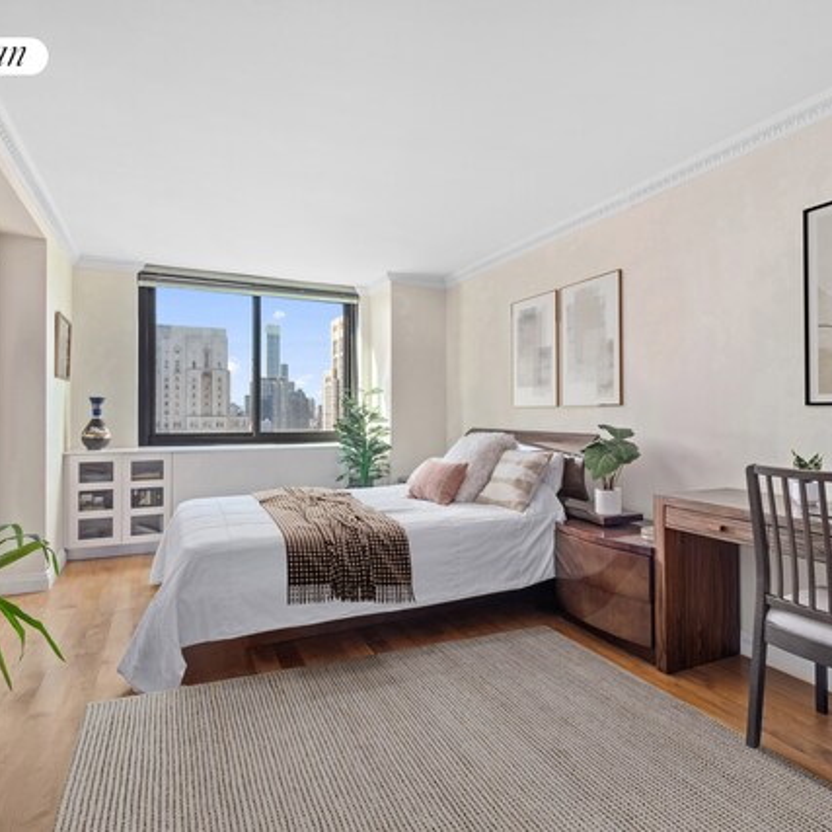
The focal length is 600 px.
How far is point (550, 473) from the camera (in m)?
3.63
